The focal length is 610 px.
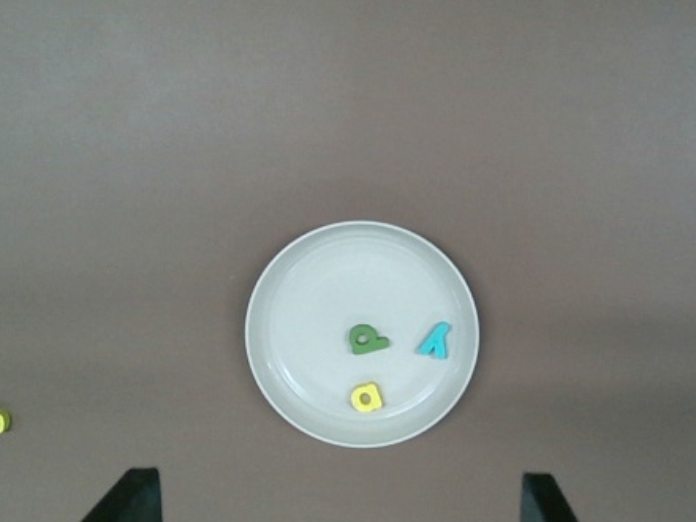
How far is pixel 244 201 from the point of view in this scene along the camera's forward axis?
1.762 feet

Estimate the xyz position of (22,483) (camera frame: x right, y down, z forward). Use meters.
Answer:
(-0.308, 0.212, 0.597)

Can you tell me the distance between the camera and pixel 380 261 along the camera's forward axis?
52.6 cm

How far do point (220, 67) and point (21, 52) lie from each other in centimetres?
17.3

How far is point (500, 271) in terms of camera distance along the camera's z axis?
52.3 cm

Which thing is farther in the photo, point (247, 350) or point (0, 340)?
point (0, 340)

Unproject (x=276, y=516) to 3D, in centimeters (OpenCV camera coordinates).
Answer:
(-6.7, 23.9, 57.6)

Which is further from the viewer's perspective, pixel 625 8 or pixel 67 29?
pixel 67 29

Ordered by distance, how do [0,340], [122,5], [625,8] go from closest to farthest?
[625,8] → [122,5] → [0,340]

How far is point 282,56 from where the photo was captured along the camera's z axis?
0.517 m

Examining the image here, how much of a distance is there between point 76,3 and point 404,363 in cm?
41.4

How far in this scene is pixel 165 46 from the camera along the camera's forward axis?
52.5cm

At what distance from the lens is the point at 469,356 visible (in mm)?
518

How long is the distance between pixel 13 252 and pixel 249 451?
0.911 ft

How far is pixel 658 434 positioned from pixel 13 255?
0.600 meters

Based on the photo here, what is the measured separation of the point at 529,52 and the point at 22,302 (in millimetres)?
496

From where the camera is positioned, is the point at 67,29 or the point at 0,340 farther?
the point at 0,340

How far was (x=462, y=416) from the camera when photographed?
0.544m

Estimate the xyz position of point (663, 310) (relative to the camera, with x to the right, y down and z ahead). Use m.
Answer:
(0.274, 0.043, 0.514)

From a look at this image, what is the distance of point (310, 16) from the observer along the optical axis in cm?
51.0

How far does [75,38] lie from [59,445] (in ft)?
1.207

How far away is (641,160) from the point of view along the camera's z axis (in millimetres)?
499

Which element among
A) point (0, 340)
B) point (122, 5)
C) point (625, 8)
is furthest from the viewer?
point (0, 340)
